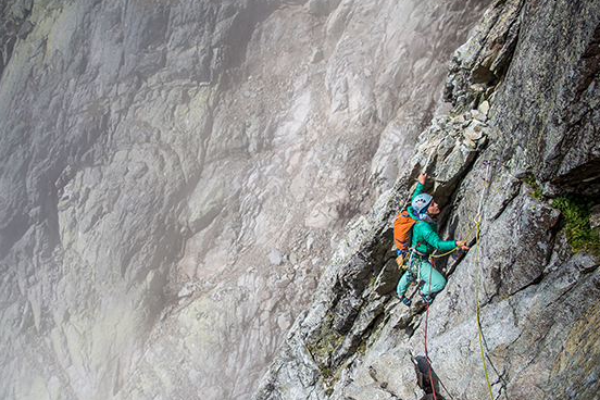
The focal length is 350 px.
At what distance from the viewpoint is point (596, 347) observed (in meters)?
3.87

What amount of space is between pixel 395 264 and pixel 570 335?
317cm

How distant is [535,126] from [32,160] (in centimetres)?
2164

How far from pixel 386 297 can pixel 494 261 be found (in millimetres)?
2523

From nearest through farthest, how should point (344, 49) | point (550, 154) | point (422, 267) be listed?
point (550, 154) → point (422, 267) → point (344, 49)

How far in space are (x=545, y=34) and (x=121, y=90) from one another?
19086 millimetres

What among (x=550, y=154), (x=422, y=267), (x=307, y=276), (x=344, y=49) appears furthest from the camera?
(x=344, y=49)

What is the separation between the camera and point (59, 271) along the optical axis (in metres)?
17.5

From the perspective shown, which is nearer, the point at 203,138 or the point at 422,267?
the point at 422,267

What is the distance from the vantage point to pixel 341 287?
7661 millimetres

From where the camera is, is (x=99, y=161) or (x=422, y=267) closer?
(x=422, y=267)

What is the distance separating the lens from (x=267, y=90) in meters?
18.1

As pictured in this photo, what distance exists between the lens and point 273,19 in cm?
1932

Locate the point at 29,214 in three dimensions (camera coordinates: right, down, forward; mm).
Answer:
(-14778, 797, 17587)

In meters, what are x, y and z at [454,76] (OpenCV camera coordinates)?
(3.30, -2.65, 8.00)

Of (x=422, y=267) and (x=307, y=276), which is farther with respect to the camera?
(x=307, y=276)

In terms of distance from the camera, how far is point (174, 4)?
61.2 feet

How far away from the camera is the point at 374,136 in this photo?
14.3 meters

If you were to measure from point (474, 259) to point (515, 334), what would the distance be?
1.32 meters

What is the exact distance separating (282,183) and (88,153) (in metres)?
11.0

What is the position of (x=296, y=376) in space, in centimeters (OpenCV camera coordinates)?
(-11, 420, 812)

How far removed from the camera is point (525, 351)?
15.2 feet

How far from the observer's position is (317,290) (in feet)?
27.6
